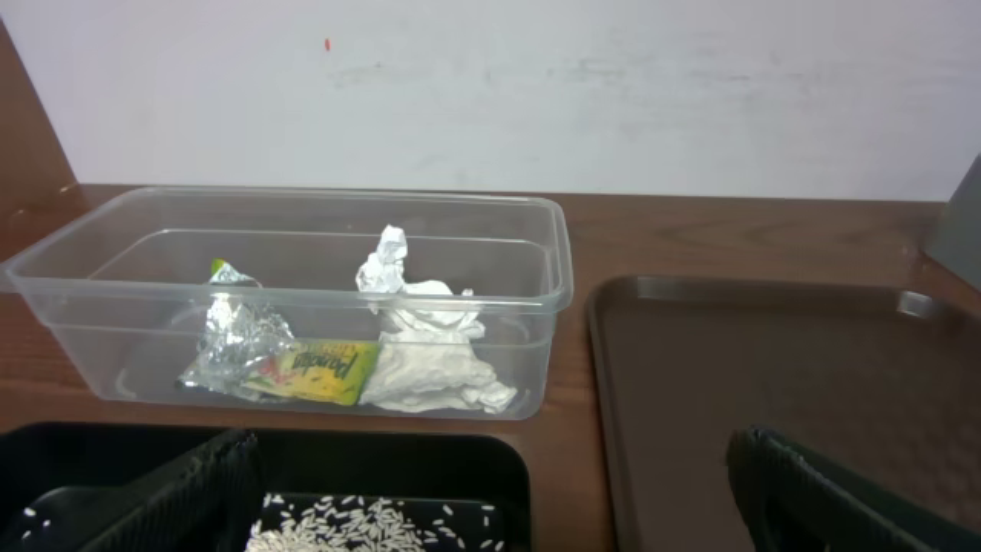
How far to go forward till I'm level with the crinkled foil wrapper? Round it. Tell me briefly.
6 inches forward.
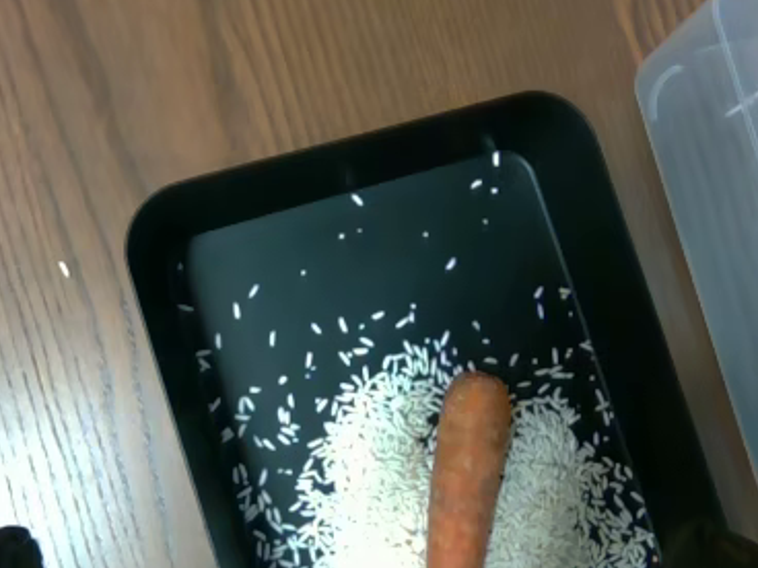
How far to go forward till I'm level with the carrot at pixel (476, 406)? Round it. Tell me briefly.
6 inches forward.
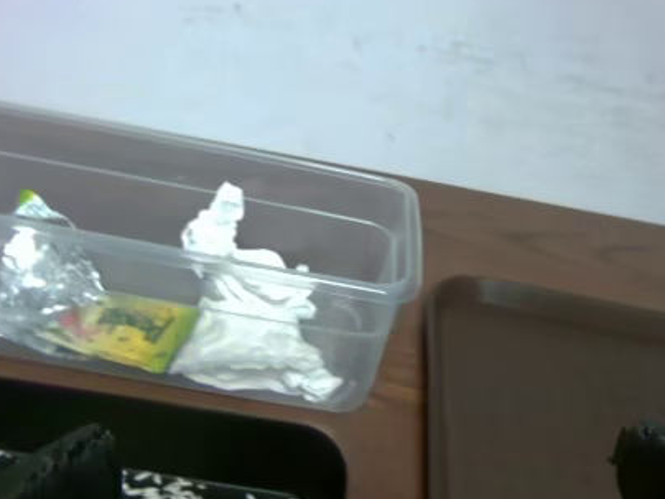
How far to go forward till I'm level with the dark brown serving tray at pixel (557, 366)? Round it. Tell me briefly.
9 inches forward.
